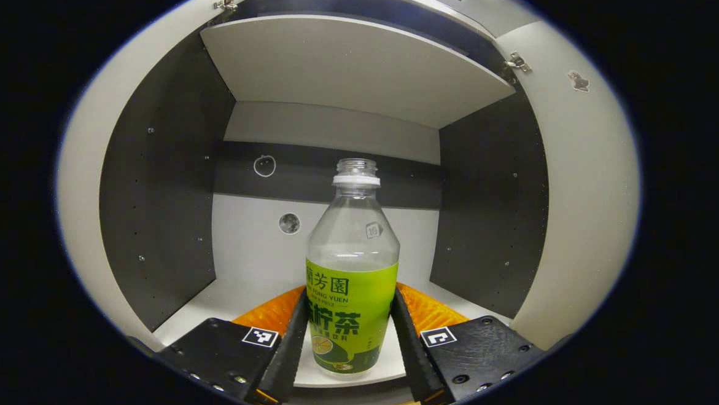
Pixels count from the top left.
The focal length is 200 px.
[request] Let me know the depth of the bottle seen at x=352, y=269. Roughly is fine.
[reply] 95 millimetres
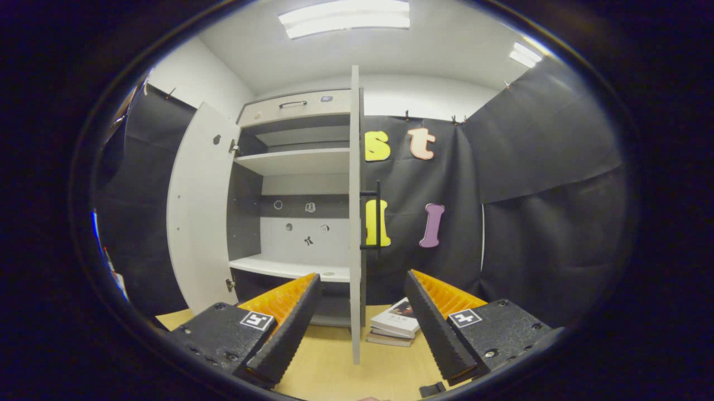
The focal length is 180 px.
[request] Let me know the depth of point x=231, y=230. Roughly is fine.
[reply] 570 millimetres
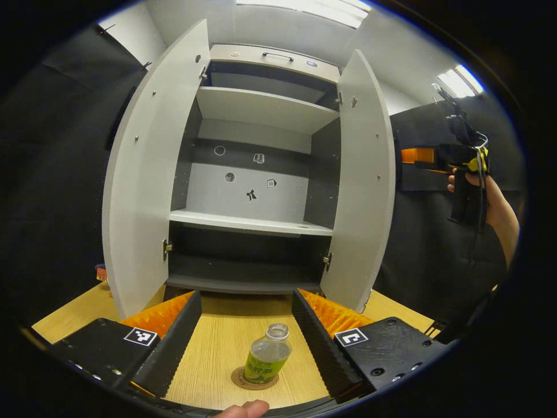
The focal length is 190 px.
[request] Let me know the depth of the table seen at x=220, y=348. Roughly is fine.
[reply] 291 millimetres
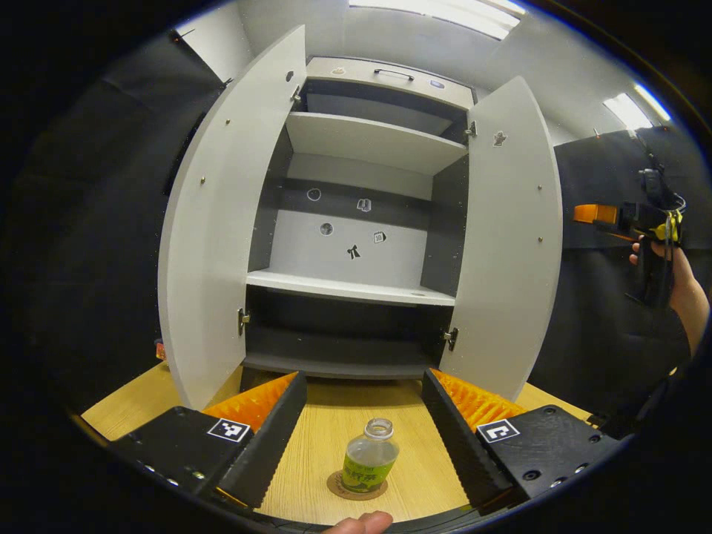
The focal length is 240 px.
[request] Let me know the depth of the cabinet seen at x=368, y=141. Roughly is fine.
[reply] 554 millimetres
